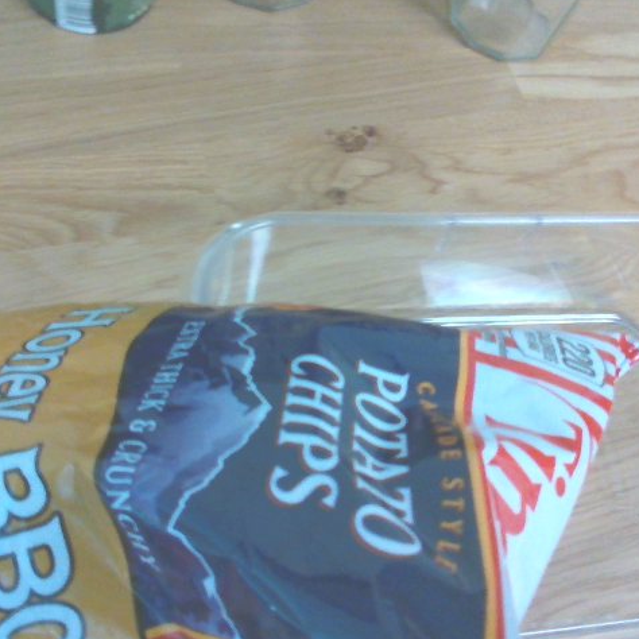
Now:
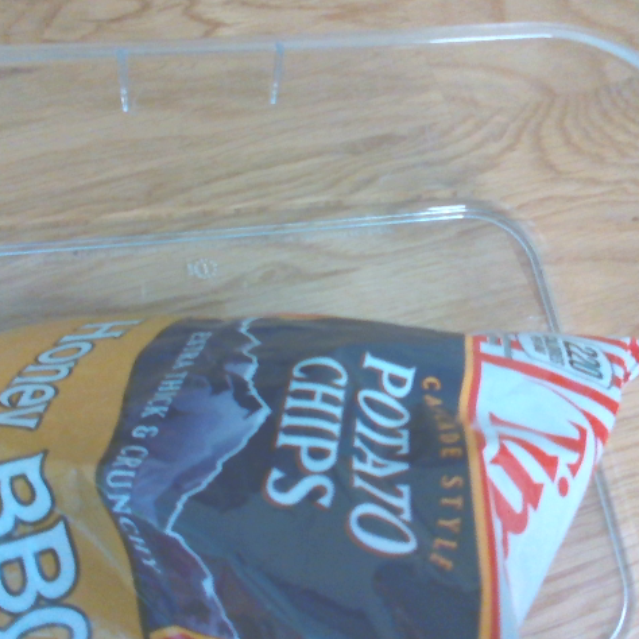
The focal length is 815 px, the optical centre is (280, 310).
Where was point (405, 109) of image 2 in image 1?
[564, 246]
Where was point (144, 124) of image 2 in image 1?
[399, 246]
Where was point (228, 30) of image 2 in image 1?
[447, 186]
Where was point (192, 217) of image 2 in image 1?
[432, 310]
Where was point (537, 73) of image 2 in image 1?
out of view
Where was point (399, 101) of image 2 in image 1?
[560, 240]
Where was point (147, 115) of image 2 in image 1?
[400, 240]
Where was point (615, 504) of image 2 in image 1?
out of view
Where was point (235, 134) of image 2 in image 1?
[456, 256]
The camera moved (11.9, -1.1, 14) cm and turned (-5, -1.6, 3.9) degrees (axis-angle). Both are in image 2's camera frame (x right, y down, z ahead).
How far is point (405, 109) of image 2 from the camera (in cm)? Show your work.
Match in image 1: (564, 246)
Lens distortion: small
Without the rotation = (564, 246) rotated by (5, 1.6, -3.9) degrees = (586, 152)
Shift in x = 586 - 405 = 181 px
Pixels from centre = 586 - 280 = 306 px
Depth = (focal length * move right - pixels from centre * move ahead) / shift = (815 * 11.9 - 306 * 14) / 181 = (9698.5 - 4284) / 181 = 5414.5 / 181 = 29.9 cm
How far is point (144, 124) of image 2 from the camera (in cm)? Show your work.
Match in image 1: (399, 246)
Lens distortion: small
Without the rotation = (399, 246) rotated by (5, 1.6, -3.9) degrees = (417, 164)
Shift in x = 417 - 144 = 273 px
Pixels from centre = 417 - 280 = 137 px
Depth = (focal length * move right - pixels from centre * move ahead) / shift = (815 * 11.9 - 137 * 14) / 273 = (9698.5 - 1918) / 273 = 7780.5 / 273 = 28.5 cm
